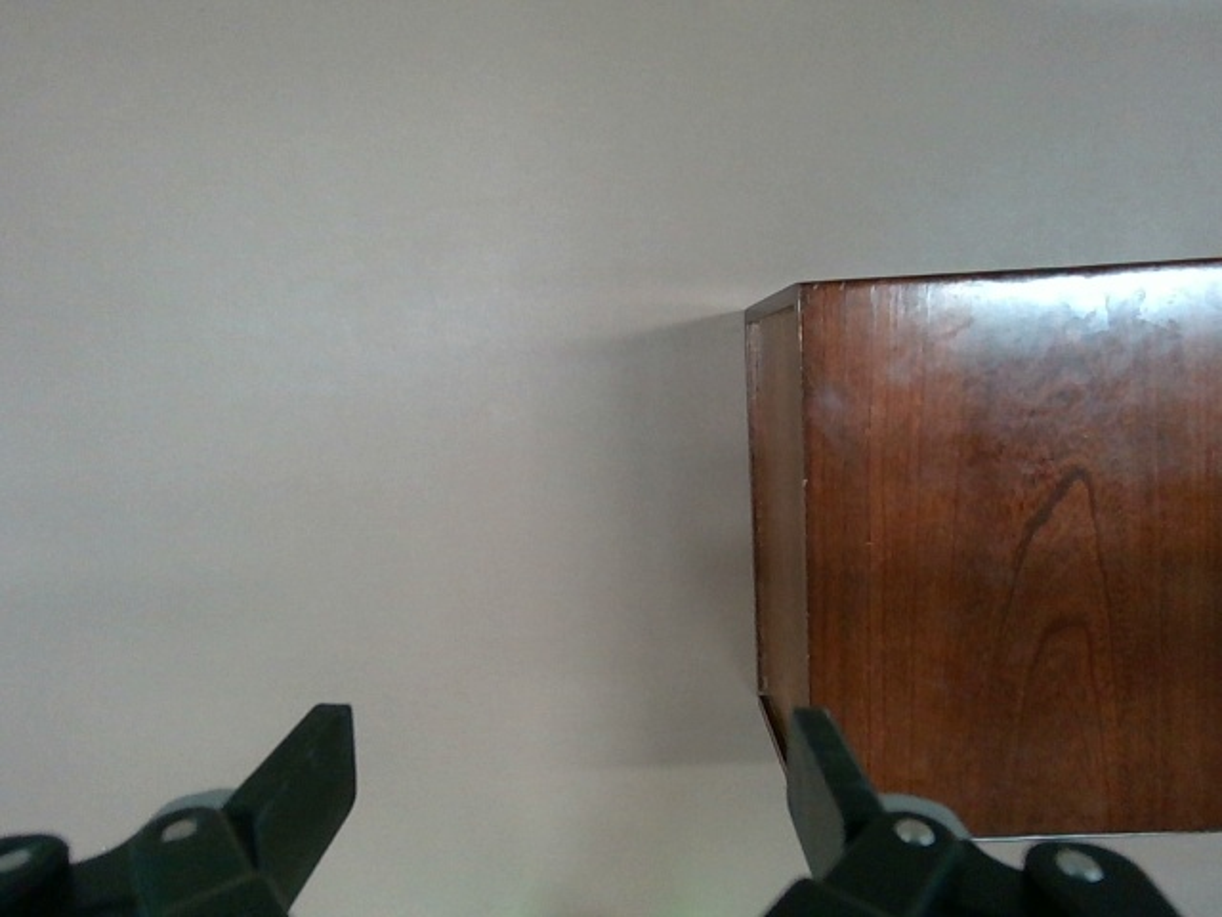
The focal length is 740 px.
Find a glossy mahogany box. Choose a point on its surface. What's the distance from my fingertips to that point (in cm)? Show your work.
Where the fingertips would meet: at (570, 746), depth: about 16.4 cm
Glossy mahogany box: at (986, 449), depth: about 42.0 cm
Ahead = object depth - fingertip depth = 42.0 - 16.4 = 25.6 cm
Right of the fingertips: about 22.1 cm
Down from the fingertips: about -7.2 cm
Straight-line distance = sqrt(ahead^2 + right^2 + down^2) = sqrt(25.6^2 + 22.1^2 + (-7.2)^2) = 34.6 cm
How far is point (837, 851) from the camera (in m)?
0.12
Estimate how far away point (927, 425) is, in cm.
41.9
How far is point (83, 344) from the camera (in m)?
0.64
